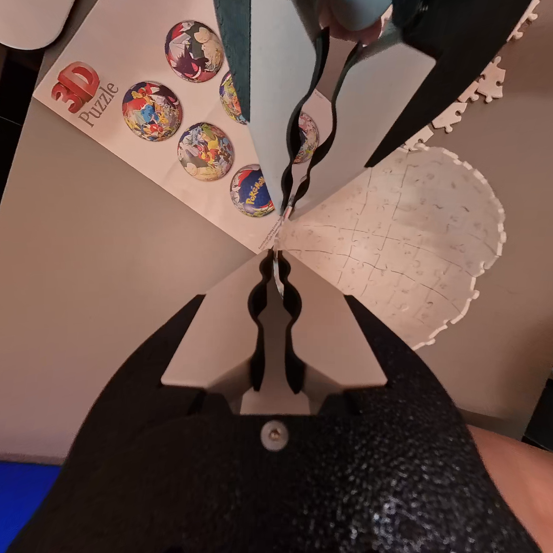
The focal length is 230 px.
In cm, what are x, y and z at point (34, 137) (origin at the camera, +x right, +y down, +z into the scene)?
(-18.3, -10.5, 17.5)

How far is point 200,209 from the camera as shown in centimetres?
20.0

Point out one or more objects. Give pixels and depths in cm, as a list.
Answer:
- table [90, 269]: 19.2 cm

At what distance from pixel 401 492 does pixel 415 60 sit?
4.55 inches

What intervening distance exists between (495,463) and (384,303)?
0.559ft

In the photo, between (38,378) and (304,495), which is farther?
(38,378)

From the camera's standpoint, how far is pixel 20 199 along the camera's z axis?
0.178m

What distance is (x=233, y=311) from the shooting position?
88 millimetres

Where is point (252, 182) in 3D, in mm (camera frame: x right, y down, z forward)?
(-21, -83, 204)

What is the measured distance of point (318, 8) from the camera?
0.085 meters

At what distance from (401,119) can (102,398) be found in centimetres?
13.3

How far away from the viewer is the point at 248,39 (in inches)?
3.26

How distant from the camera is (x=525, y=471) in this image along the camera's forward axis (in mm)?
204

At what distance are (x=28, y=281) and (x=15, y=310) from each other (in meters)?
0.026

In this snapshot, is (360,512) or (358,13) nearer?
(360,512)

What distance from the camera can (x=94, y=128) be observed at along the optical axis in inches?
7.13

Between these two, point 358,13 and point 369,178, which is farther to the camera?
point 369,178

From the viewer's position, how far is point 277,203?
14.7cm
